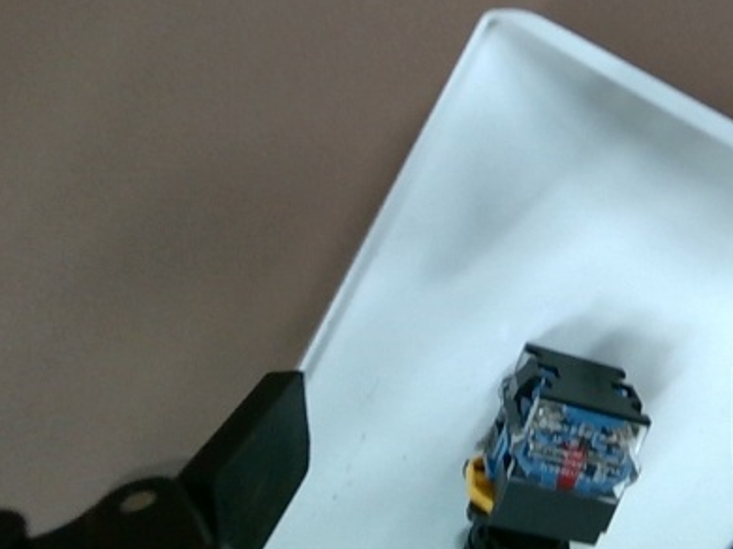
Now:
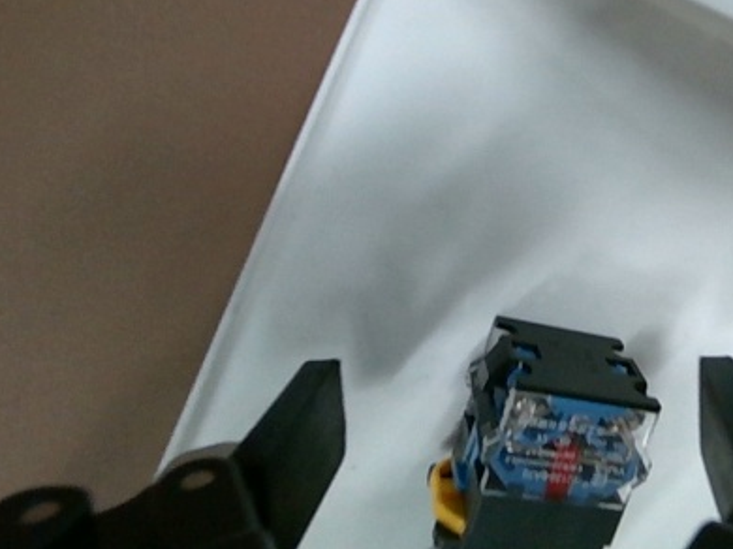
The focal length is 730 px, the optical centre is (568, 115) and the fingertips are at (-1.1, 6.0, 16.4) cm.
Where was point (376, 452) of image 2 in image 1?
[422, 447]
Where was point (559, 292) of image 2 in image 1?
[576, 327]
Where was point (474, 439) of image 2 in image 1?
[503, 438]
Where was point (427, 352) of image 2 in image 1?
[469, 369]
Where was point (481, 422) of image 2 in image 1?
[510, 424]
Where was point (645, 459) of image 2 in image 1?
[636, 464]
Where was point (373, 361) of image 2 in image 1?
[424, 375]
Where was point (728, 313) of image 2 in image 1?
[713, 354]
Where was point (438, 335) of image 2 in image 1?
[478, 356]
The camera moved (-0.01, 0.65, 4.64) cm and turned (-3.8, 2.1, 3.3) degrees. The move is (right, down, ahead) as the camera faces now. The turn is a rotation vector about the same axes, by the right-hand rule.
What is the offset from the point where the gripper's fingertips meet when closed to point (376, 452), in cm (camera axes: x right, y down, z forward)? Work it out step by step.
Same point in image 1: (422, 447)
Lens distortion: small
With the camera's turn undone = (422, 447) rotated by (3.8, -2.1, -3.3) degrees = (416, 401)
Disparity in y = 401 - 452 = -51 px
Pixels from centre = 401 - 115 = 286 px
Depth = (focal length * move down - pixels from centre * move ahead) / disparity = (730 * 0.65 - 286 * 4.64) / (-51) = (474.5 - 1327.04) / (-51) = -852.54 / (-51) = 16.7 cm
Right of the camera = (x - centre x) * depth / focal length = (376 - 568) * 16.7 / 730 = -4.4 cm
Down from the camera = (y - centre y) * depth / focal length = (452 - 115) * 16.7 / 730 = 7.7 cm
From the fingertips = (right, down, depth) - fingertips = (-4.4, 7.7, 16.7) - (-1.1, 6.0, 16.4) = (-3.3, 1.7, 0.3) cm
Between the fingers? no
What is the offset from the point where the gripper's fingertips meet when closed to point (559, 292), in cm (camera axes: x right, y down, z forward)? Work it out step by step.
Same point in image 1: (576, 327)
Lens distortion: small, but the point shifts too little to triangulate reliably
Depth ~ 17.5 cm
Right of the camera = (x - centre x) * depth / focal length = (559 - 568) * 17.5 / 730 = -0.2 cm
Down from the camera = (y - centre y) * depth / focal length = (292 - 115) * 17.5 / 730 = 4.2 cm
From the fingertips = (right, down, depth) - fingertips = (-0.2, 4.2, 17.5) - (-1.1, 6.0, 16.4) = (0.9, -1.8, 1.1) cm
Between the fingers? maybe
